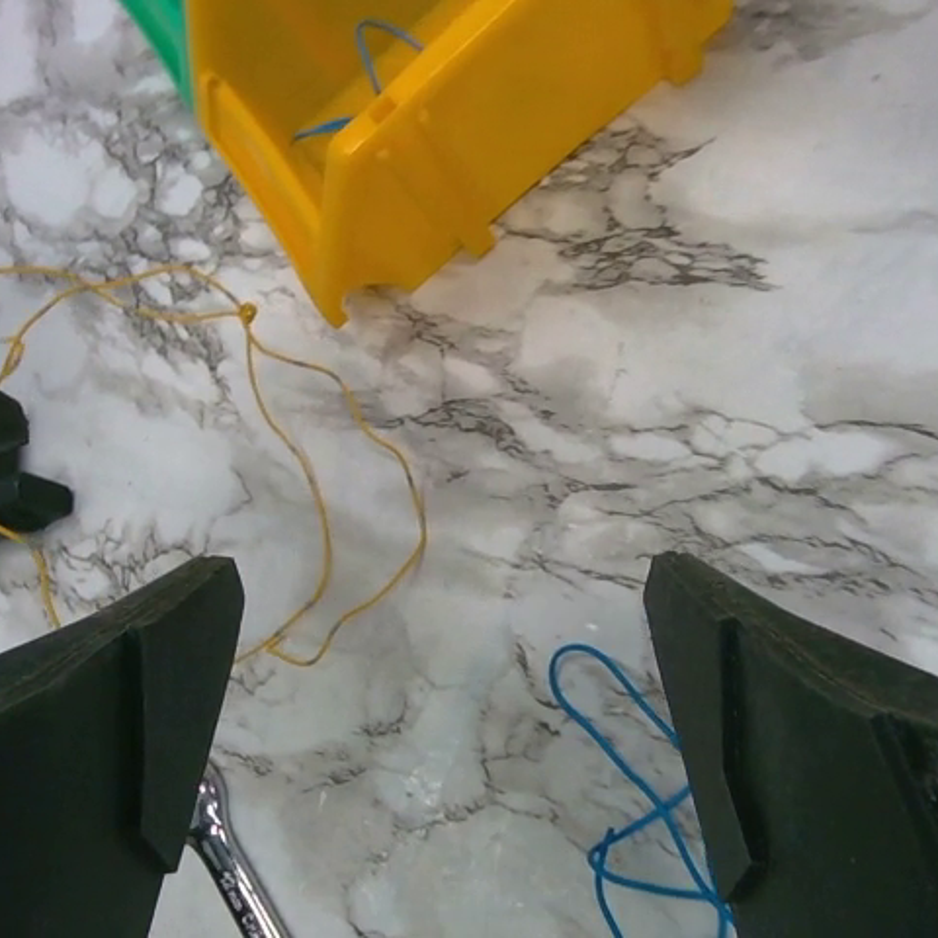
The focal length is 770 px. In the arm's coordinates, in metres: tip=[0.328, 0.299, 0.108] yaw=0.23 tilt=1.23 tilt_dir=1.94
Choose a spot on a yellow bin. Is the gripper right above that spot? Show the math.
Yellow bin: pixel (512, 83)
Going straight down, the gripper lands at: (567, 629)
Offset right in the image ≈ 0.009 m (measured in the arm's xy plane; from this camera angle, the point appears left of the landing spot)
Offset up in the image ≈ 0.149 m
Image right, in the arm's axes = (cos(yaw), sin(yaw)) = (cos(0.23), sin(0.23)) = (0.974, 0.228)
Image up, in the arm's axes = (-sin(yaw), cos(yaw)) = (-0.228, 0.974)
Move = offset right * image right + offset up * image up = 0.009 * (0.974, 0.228) + 0.149 * (-0.228, 0.974) = (-0.025, 0.147) m
Target = tip + move = (0.328, 0.299) + (-0.025, 0.147) = (0.303, 0.446) m
Length of the move = sqrt((-0.025)^2 + 0.147^2) = 0.149 m
Lined up (within 0.02 m)? 0.149 >= 0.02, so no
